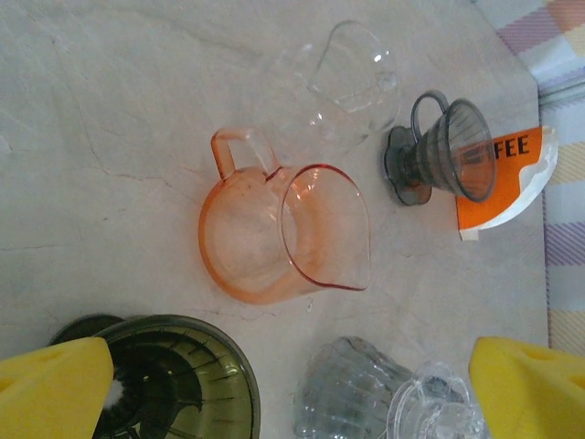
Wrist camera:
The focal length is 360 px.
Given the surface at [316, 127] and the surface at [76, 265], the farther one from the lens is the surface at [316, 127].
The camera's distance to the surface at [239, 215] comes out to 11.0 inches.
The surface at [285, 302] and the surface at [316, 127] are 6.5 inches apart.
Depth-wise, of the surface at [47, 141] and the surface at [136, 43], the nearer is the surface at [47, 141].
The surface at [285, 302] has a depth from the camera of 11.7 inches.
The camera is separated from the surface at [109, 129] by 9.0 inches.
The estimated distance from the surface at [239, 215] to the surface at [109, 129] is 4.2 inches.
